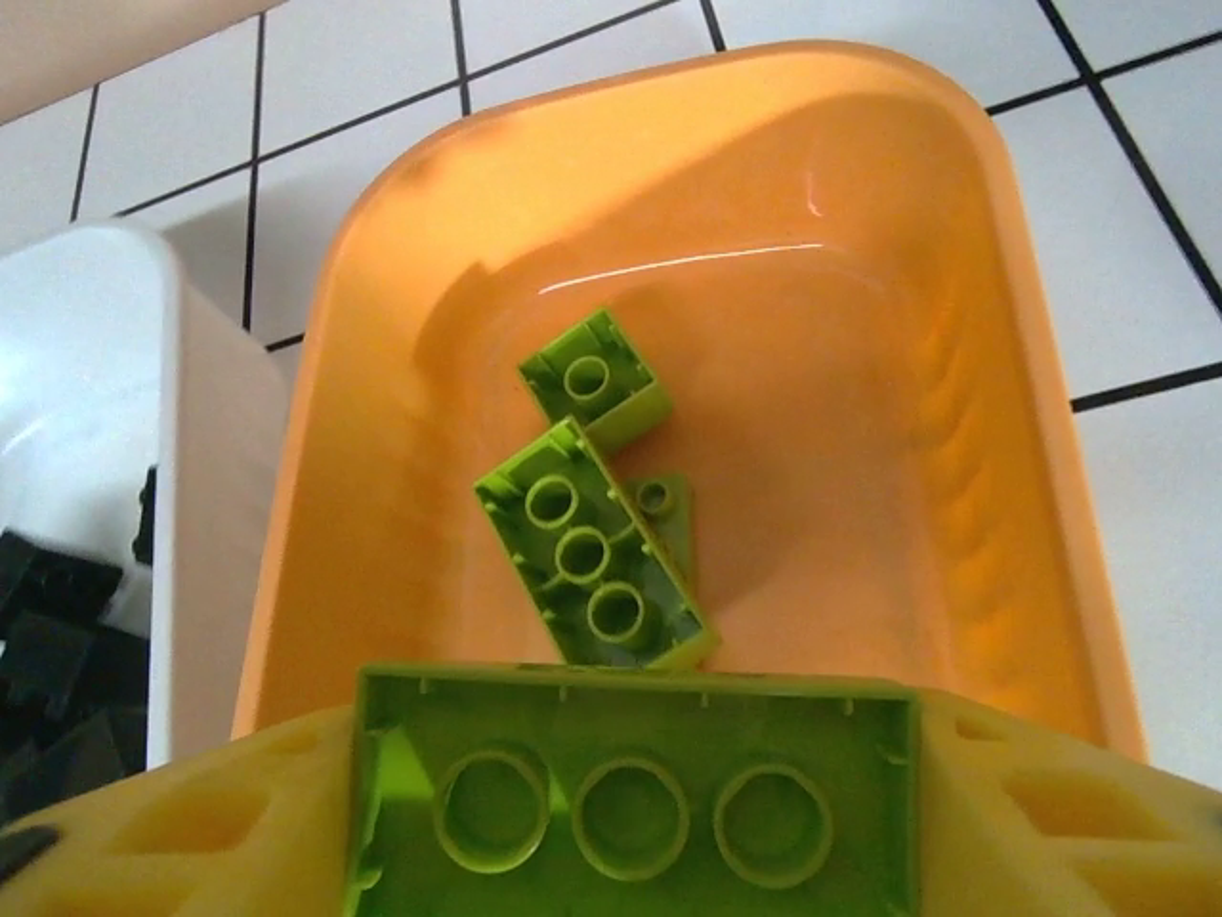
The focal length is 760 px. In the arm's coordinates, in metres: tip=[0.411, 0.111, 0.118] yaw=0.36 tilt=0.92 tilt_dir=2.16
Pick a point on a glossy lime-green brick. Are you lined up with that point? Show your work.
Glossy lime-green brick: at (631, 803)
Going straight down, the gripper lands at: (627, 745)
Gap right in the image: about 0.004 m
Gap up in the image: about -0.007 m
Image right, in the arm's axes = (cos(yaw), sin(yaw)) = (cos(0.36), sin(0.36)) = (0.936, 0.352)
Image up, in the arm's axes = (-sin(yaw), cos(yaw)) = (-0.352, 0.936)
Move = gap right * image right + gap up * image up = 0.004 * (0.936, 0.352) + (-0.007) * (-0.352, 0.936) = (0.006, -0.005) m
Target = tip + move = (0.411, 0.111) + (0.006, -0.005) = (0.417, 0.106) m
Length of the move = sqrt(0.006^2 + (-0.005)^2) = 0.008 m
Lined up (within 0.02 m)? 0.008 < 0.02, so yes
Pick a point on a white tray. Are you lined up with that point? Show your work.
White tray: at (115, 383)
Going straight down, the gripper lands at: (627, 745)
Gap right in the image: about -0.223 m
Gap up in the image: about 0.142 m
Image right, in the arm's axes = (cos(yaw), sin(yaw)) = (cos(0.36), sin(0.36)) = (0.936, 0.352)
Image up, in the arm's axes = (-sin(yaw), cos(yaw)) = (-0.352, 0.936)
Move = gap right * image right + gap up * image up = -0.223 * (0.936, 0.352) + 0.142 * (-0.352, 0.936) = (-0.259, 0.054) m
Target = tip + move = (0.411, 0.111) + (-0.259, 0.054) = (0.152, 0.165) m
Length of the move = sqrt((-0.259)^2 + 0.054^2) = 0.265 m
Lined up (within 0.02 m)? 0.265 >= 0.02, so no
